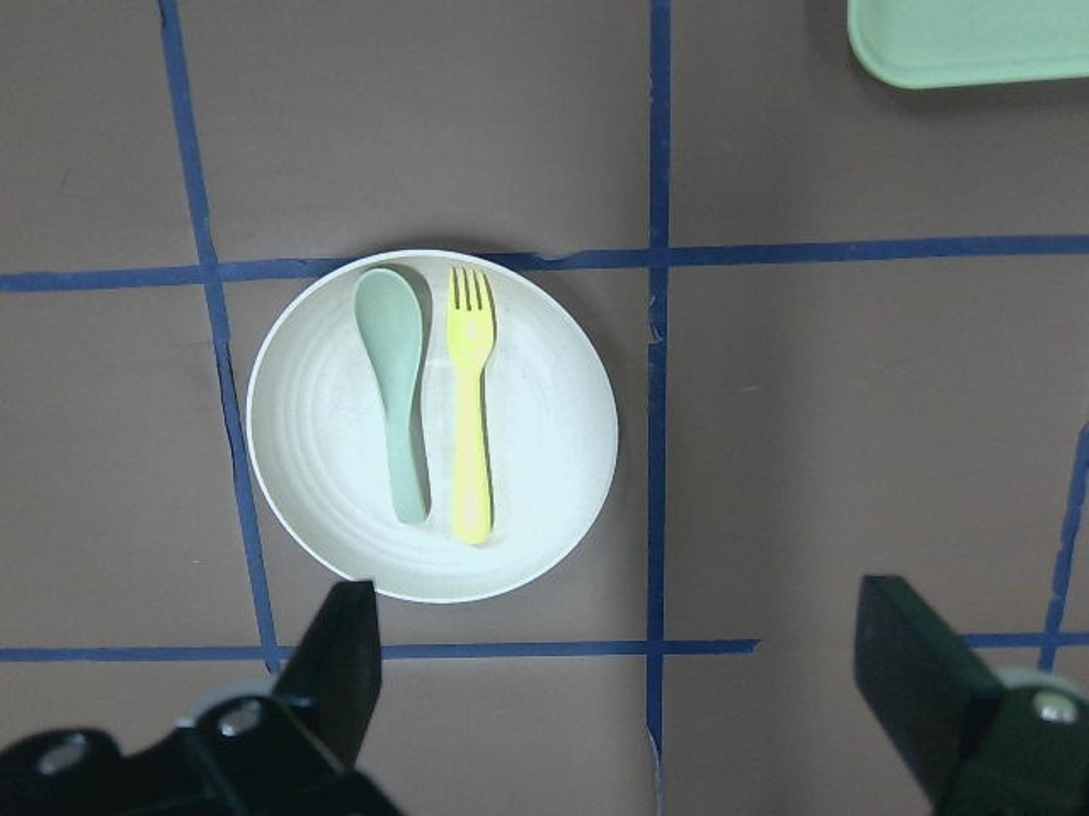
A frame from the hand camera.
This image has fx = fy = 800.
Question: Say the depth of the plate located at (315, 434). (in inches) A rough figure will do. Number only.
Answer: 18

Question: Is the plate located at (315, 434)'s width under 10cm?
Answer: No

